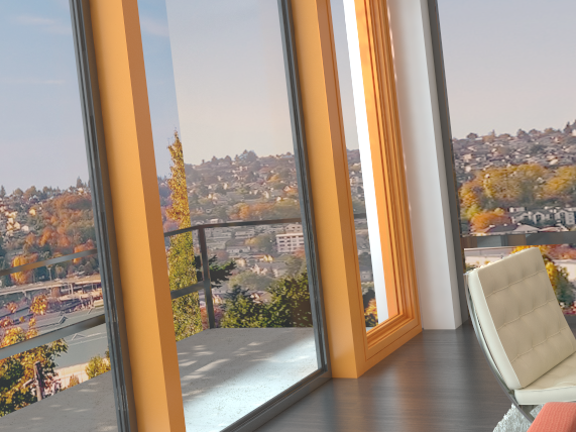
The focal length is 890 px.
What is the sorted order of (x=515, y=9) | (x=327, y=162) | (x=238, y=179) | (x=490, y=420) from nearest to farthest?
(x=490, y=420) < (x=238, y=179) < (x=327, y=162) < (x=515, y=9)

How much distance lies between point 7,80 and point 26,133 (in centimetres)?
21

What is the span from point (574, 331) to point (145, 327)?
11.4 feet

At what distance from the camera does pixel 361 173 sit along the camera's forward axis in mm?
6039

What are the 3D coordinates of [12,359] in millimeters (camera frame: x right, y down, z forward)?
(-987, 515, 3201)

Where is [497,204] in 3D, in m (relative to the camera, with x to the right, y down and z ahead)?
(1.51, -0.09, 6.50)

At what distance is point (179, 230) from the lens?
4.20 metres

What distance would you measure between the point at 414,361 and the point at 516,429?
1.61 meters

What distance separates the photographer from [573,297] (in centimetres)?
634

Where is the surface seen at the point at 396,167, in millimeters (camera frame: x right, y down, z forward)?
(777, -352, 6417)

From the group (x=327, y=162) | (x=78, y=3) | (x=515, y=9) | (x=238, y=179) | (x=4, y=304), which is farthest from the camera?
(x=515, y=9)

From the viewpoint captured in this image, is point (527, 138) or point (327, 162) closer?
point (327, 162)

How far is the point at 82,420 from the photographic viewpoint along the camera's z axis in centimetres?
352

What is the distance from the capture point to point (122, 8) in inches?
141

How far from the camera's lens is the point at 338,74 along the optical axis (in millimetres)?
5801

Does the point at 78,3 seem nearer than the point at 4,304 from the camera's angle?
No

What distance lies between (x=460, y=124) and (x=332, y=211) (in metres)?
1.63

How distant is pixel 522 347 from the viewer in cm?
380

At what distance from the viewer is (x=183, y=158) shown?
4267mm

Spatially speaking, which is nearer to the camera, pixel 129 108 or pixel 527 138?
pixel 129 108

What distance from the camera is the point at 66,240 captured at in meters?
3.49

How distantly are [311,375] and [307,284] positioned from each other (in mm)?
537

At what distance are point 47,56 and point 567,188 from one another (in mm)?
4050
